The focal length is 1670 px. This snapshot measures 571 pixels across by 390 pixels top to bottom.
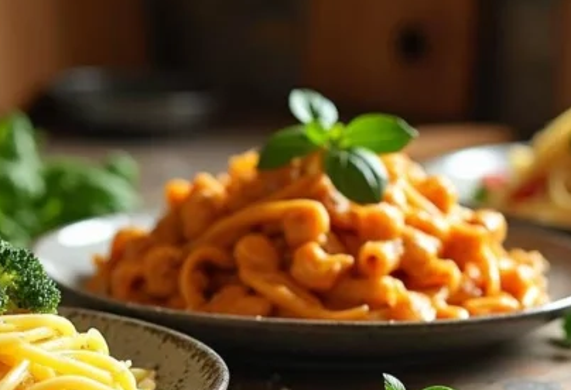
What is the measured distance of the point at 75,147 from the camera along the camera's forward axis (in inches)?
137

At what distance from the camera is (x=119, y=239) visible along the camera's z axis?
1.82 metres

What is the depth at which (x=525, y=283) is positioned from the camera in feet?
5.69

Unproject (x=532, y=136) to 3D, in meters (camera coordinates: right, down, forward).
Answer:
(0.52, -0.12, 3.53)

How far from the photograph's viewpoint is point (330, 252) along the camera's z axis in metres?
1.66

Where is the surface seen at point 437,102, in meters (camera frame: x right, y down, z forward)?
(0.33, -0.20, 3.68)

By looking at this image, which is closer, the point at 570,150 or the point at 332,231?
the point at 332,231

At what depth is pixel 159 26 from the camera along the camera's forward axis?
4.27 meters

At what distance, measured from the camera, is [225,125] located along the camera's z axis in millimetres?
3753

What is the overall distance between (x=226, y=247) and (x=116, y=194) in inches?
26.4

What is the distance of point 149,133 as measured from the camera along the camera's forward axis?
358cm

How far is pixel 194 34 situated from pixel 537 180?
2.05m

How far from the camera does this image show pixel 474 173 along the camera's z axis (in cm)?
252

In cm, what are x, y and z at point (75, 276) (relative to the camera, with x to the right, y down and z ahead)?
(-24, 9, 188)

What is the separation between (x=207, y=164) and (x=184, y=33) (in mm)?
1042

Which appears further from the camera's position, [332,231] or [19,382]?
[332,231]

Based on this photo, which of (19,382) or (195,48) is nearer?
(19,382)

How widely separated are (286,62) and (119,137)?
64 cm

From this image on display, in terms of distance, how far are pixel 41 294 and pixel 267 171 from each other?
1.50ft

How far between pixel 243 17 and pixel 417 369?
2527 millimetres

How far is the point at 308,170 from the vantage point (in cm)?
173

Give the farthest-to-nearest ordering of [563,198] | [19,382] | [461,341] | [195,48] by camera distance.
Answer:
1. [195,48]
2. [563,198]
3. [461,341]
4. [19,382]

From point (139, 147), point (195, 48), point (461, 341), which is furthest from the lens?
point (195, 48)
